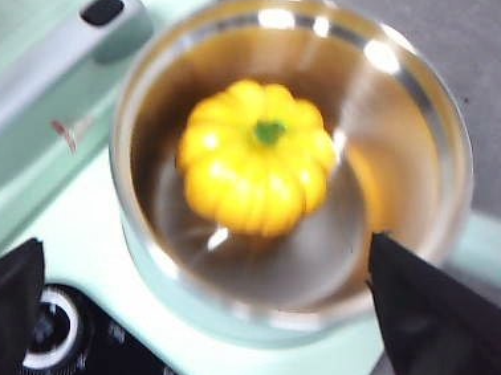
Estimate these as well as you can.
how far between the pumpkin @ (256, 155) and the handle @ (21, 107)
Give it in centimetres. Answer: 11.3 cm
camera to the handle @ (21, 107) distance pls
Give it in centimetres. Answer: 27.5 cm
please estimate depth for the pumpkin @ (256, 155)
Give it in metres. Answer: 0.292 m
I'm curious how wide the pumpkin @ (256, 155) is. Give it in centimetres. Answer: 7.9 cm
